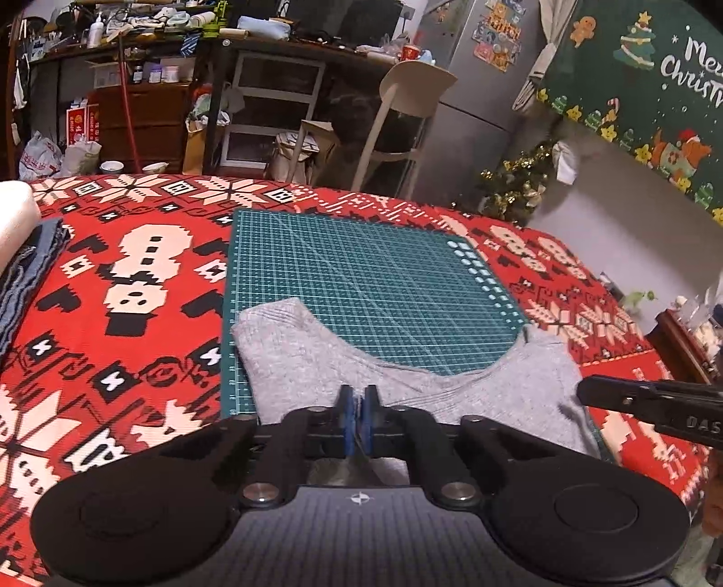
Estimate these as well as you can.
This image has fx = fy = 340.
Figure out whether pixel (582, 190) or pixel (598, 504) is nearer the camera. pixel (598, 504)
At what distance from the camera does pixel (459, 37) appear, in mm? Roughly is fine. Leave out the unit. 1075
Pixel (241, 219) is less than 230 mm from camera, true? no
Order pixel (95, 413) and pixel (154, 205) by distance to the camera: which is closest? pixel (95, 413)
How far from the camera would you say pixel (196, 152) is, in mm? Roughly is fine. Leave out the unit. 1328
Distance from pixel (95, 413) to pixel (241, 219), in mm? Roughly is fine. Leave out the unit. 237
Pixel (598, 504) from pixel (582, 190), distance, in mm? Roughly is fine. Leave out the unit. 1602
